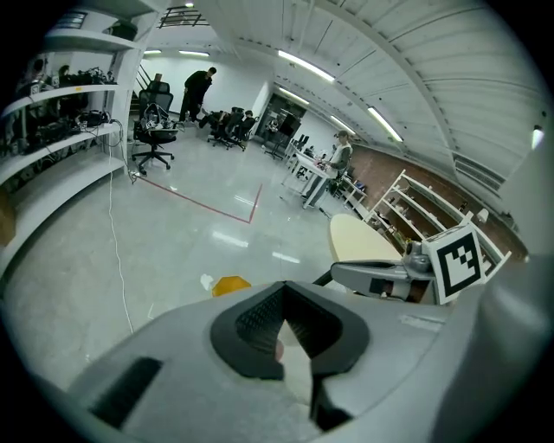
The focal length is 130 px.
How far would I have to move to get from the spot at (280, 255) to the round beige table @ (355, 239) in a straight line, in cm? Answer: 84.4cm
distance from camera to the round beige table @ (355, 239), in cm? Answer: 64.5cm
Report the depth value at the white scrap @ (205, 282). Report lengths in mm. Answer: 799mm
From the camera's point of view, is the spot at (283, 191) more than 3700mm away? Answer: no
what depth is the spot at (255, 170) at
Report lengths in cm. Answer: 295.4cm
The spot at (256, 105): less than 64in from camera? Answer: no
